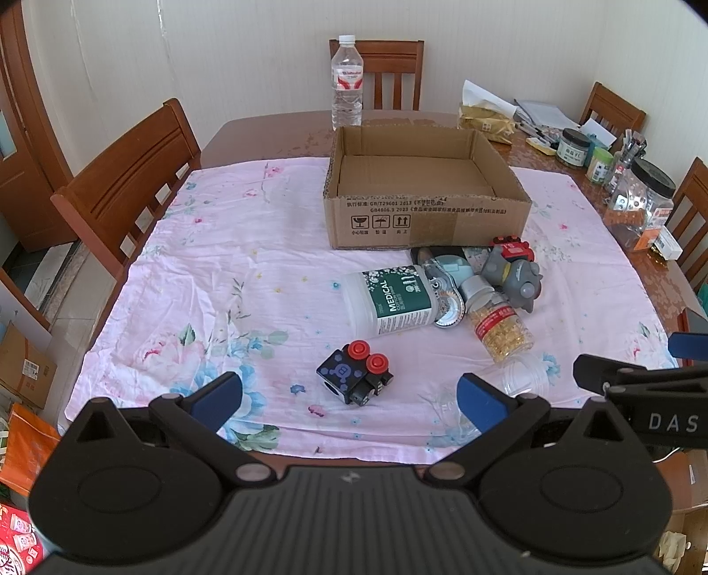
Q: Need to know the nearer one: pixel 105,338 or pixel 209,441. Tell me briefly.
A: Pixel 209,441 is closer to the camera.
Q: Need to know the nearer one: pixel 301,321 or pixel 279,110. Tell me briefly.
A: Pixel 301,321 is closer to the camera.
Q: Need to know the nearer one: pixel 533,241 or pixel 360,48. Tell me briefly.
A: Pixel 533,241 is closer to the camera.
